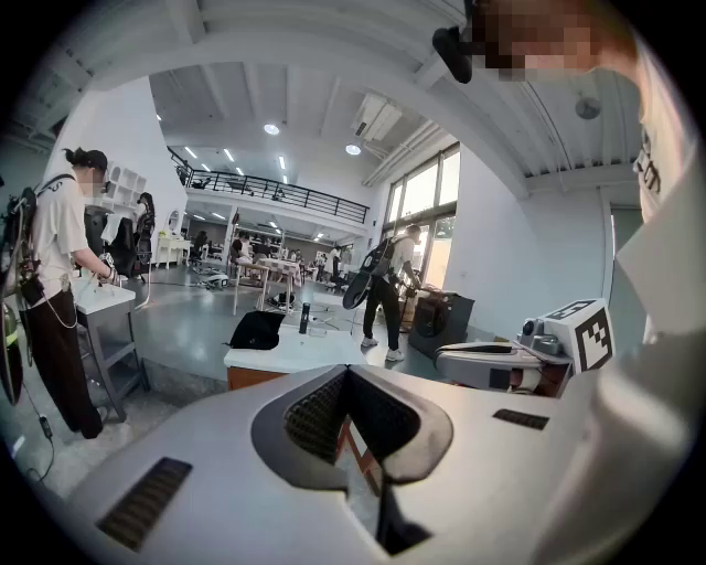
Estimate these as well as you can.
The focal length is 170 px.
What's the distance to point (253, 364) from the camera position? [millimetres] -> 590 millimetres
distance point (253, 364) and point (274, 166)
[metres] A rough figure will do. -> 7.22 metres
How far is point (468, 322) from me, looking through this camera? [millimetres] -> 2182 millimetres
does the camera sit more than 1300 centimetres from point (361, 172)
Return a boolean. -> false
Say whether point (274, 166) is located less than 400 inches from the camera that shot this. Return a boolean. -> true
